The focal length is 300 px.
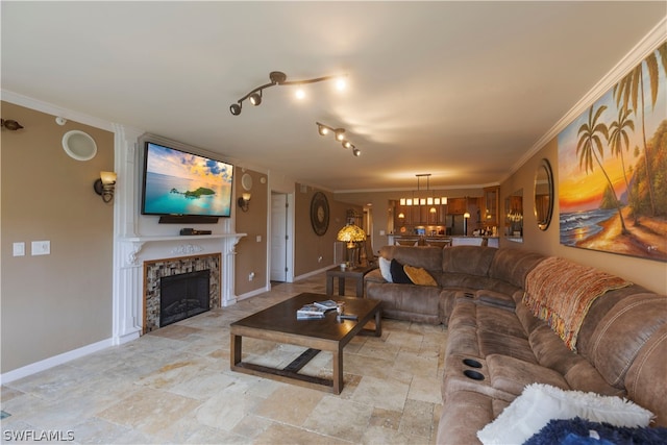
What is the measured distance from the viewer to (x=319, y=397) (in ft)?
7.52

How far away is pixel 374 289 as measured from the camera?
13.9 feet

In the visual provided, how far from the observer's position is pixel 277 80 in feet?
7.05

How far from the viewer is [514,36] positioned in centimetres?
172

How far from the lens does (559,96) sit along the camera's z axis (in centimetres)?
249

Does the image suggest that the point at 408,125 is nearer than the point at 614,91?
No

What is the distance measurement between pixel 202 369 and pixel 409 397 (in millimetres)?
1821

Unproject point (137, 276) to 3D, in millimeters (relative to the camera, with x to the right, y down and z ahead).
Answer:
(-2343, 646, 3557)

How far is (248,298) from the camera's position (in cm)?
536

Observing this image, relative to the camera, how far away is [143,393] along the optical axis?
91.5 inches

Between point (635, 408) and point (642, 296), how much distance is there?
0.80 meters

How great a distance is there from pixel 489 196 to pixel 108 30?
7.93 meters

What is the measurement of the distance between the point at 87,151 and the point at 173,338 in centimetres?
222

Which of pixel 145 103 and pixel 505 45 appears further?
pixel 145 103

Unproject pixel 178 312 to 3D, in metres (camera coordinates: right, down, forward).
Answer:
(-2.14, 1.24, 4.13)

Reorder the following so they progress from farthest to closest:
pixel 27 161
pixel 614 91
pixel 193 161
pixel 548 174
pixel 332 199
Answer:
pixel 332 199 → pixel 193 161 → pixel 548 174 → pixel 27 161 → pixel 614 91

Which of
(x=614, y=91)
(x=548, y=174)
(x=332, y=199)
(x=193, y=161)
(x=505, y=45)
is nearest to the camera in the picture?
(x=505, y=45)

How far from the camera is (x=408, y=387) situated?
2436 mm

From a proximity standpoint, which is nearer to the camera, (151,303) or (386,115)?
(386,115)

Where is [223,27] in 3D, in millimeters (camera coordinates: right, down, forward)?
(-613, -1086, 1662)

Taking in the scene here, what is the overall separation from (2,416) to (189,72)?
2717 millimetres

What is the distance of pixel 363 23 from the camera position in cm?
161

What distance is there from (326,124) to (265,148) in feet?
4.54
